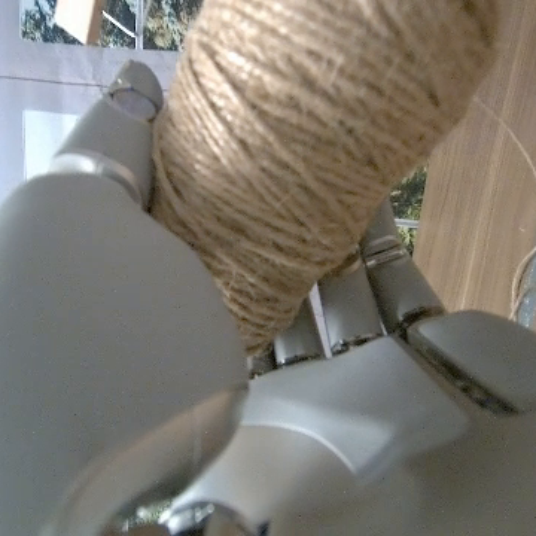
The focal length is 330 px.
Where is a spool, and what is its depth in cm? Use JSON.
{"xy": [308, 134], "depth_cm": 6.6}
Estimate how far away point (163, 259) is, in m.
0.060
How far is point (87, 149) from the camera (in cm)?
7.4
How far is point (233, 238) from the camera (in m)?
0.078
